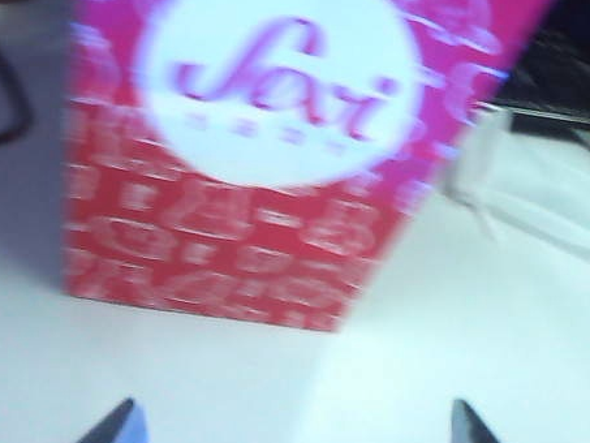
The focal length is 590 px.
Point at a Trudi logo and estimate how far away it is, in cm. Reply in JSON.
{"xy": [279, 80], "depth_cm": 17.8}
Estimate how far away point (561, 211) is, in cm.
44.0
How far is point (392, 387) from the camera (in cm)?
26.9
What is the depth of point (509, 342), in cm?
31.7
